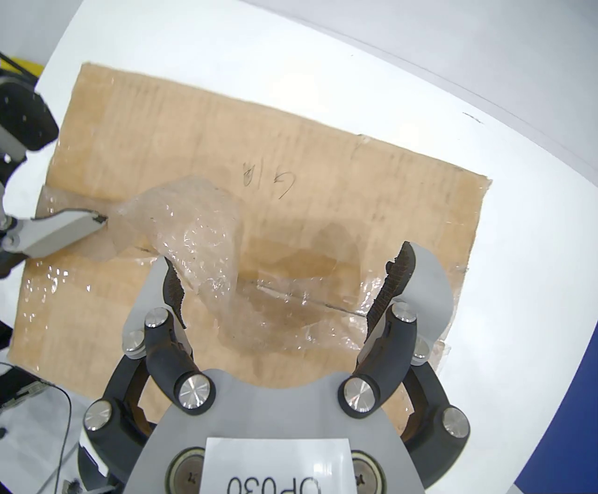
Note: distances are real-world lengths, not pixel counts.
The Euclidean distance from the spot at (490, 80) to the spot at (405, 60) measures 45 centimeters.
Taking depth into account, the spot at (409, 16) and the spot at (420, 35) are 11 centimeters apart.
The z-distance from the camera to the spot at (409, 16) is 94 centimeters.
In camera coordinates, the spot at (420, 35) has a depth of 95 centimeters.
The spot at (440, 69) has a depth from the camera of 95 centimeters.
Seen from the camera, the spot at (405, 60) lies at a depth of 95 centimeters.
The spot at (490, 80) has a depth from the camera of 95 centimeters.
